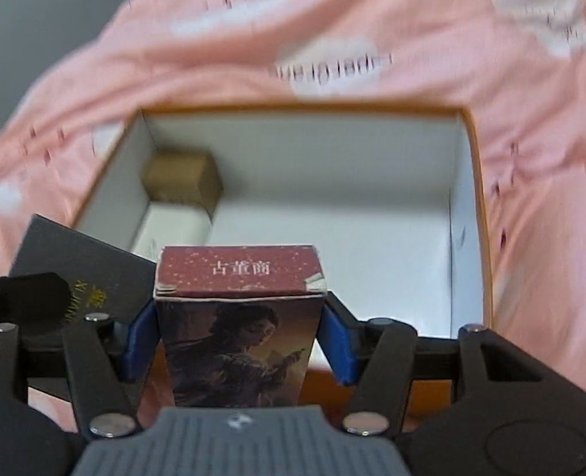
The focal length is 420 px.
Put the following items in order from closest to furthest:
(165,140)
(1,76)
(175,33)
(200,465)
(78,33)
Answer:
(200,465)
(165,140)
(175,33)
(1,76)
(78,33)

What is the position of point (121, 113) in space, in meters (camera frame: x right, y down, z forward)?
(-0.211, -0.152, 0.489)

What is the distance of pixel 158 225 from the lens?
0.392 m

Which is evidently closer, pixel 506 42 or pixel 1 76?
pixel 506 42

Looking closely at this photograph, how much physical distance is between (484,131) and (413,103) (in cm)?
15.2

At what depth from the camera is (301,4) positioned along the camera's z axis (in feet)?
1.720

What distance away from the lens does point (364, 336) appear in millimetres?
102

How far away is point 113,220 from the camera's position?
35.0cm

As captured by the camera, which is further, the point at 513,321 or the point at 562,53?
the point at 562,53

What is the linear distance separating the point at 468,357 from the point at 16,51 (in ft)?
5.300

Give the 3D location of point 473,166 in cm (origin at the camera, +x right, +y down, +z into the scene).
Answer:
(13.0, -4.8, 28.8)

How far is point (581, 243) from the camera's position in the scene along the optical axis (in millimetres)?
257

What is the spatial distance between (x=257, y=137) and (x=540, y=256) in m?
0.258

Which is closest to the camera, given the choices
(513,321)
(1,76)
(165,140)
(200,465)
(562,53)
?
(200,465)

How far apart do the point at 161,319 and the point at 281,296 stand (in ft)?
0.111

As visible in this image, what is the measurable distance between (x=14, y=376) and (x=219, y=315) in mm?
61

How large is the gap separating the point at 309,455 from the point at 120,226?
34.6cm

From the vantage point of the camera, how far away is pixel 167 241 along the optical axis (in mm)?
381

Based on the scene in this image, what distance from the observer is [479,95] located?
42.7cm

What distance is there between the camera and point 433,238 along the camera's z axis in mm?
376

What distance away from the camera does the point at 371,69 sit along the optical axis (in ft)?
1.642

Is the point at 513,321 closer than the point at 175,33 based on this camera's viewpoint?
Yes

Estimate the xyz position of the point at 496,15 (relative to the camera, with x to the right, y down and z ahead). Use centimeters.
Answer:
(27.9, -28.3, 47.3)
